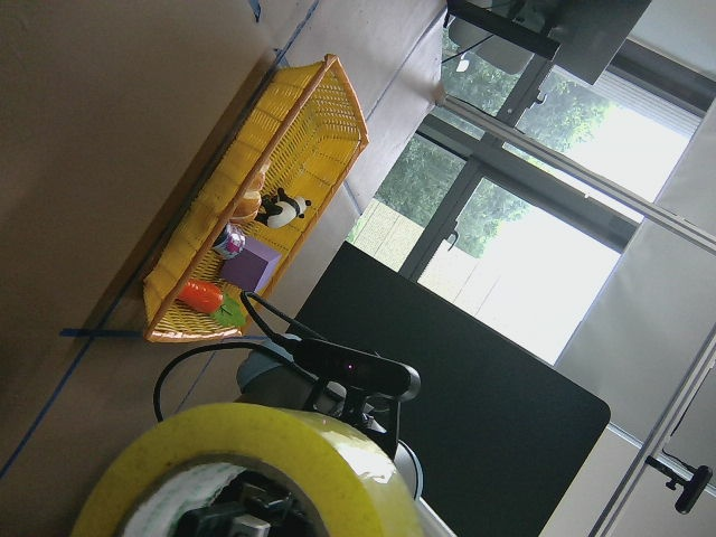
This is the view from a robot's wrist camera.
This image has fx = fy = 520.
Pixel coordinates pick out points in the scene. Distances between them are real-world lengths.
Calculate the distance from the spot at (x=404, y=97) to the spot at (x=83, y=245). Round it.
Approx. 33 in.
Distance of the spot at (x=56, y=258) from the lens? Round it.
Approx. 19 in.
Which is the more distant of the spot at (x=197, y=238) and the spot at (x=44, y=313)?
The spot at (x=197, y=238).
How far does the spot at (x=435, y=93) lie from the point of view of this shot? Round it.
Approx. 55 in.
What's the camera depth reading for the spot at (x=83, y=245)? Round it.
Approx. 20 in.
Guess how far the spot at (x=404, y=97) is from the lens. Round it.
Approx. 46 in.
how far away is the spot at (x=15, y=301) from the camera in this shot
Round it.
Approx. 18 in.
